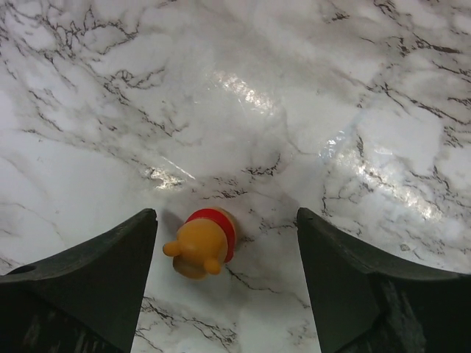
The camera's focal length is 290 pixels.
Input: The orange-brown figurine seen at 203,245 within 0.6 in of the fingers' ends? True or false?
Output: False.
